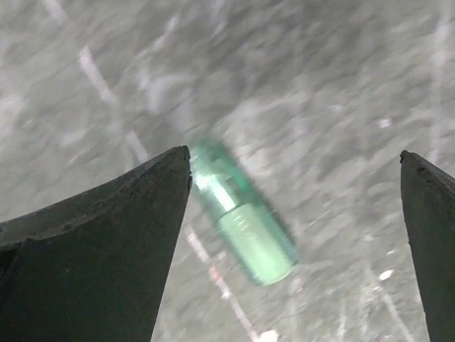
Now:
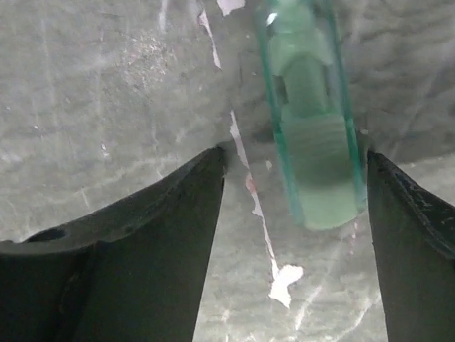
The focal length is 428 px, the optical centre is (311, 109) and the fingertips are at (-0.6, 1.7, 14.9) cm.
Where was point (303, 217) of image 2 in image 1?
[258, 278]
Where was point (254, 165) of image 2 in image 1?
[213, 259]
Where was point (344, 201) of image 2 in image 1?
[278, 254]
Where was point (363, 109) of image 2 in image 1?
[265, 197]
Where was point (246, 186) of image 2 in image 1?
[212, 277]
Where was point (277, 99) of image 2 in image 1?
[211, 207]
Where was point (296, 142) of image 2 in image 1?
[229, 229]
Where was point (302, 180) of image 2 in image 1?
[241, 253]
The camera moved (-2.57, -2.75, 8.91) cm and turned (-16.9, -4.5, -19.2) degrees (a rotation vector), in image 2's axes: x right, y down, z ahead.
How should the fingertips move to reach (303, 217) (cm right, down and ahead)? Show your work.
Same point in image 1: (258, 278)
Lens distortion: small
Corrected for the turn = (258, 278) rotated by (16.9, 4.5, 19.2) degrees = (265, 126)
Shift in y = 126 - 217 = -91 px
Pixels from centre = 126 - 109 = 17 px
Depth = (focal length × move down - pixels from centre × move ahead) / shift = (428 × (-2.75) - 17 × 8.91) / (-91) = (-1177 - 151.47) / (-91) = -1328.47 / (-91) = 14.6 cm
Right of the camera = (x - centre x) × depth / focal length = (303 - 311) × 14.6 / 428 = -0.3 cm
Down from the camera = (y - centre y) × depth / focal length = (217 - 109) × 14.6 / 428 = 3.7 cm
From the fingertips = (right, down, depth) - fingertips = (-0.3, 3.7, 14.6) - (-0.6, 1.7, 14.9) = (0.3, 2.0, -0.3) cm
Between the fingers? yes
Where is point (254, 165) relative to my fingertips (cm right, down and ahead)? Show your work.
Same point in image 1: (213, 259)
Lens distortion: small
Corrected for the turn = (213, 259) rotated by (16.9, 4.5, 19.2) degrees = (230, 96)
Shift in y = 96 - 165 = -69 px
Pixels from centre = 96 - 109 = -13 px
Depth = (focal length × move down - pixels from centre × move ahead) / shift = (428 × (-2.75) - (-13) × 8.91) / (-69) = (-1177 - (-115.83)) / (-69) = -1061.17 / (-69) = 15.4 cm
Right of the camera = (x - centre x) × depth / focal length = (254 - 311) × 15.4 / 428 = -2.1 cm
Down from the camera = (y - centre y) × depth / focal length = (165 - 109) × 15.4 / 428 = 2.0 cm
From the fingertips = (right, down, depth) - fingertips = (-2.1, 2.0, 15.4) - (-0.6, 1.7, 14.9) = (-1.5, 0.3, 0.5) cm
Between the fingers? yes
